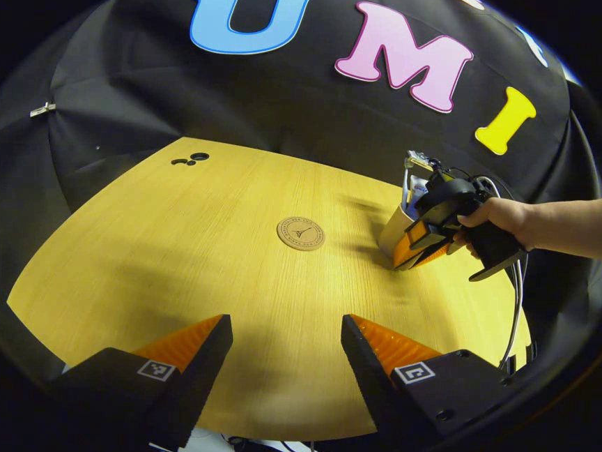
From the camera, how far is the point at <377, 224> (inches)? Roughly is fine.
It's about 20 inches away.
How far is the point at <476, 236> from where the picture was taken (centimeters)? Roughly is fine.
23 centimeters from the camera.
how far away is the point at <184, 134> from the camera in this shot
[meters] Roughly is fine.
0.61 meters from the camera.
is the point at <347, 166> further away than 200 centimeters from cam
nope
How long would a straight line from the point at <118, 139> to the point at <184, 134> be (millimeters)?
roughly 234 millimeters
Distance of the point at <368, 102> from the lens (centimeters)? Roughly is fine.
It's roughly 49 centimeters from the lens.
